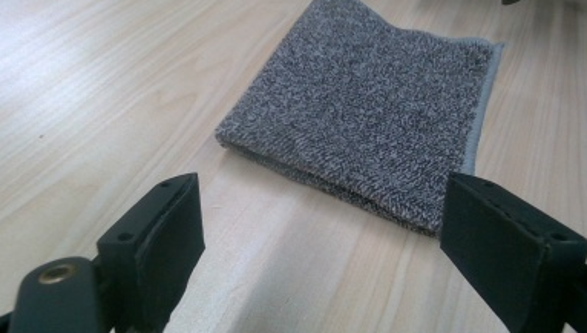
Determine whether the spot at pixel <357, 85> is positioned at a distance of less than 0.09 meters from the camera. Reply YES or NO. NO
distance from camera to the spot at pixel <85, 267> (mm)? around 62 millimeters
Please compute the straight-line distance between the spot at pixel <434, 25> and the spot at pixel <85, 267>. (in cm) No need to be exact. around 31 centimeters
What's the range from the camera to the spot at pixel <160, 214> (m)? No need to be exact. around 0.07 meters
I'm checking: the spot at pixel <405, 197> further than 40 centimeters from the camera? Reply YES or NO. NO
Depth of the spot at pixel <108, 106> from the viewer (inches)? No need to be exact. around 8 inches
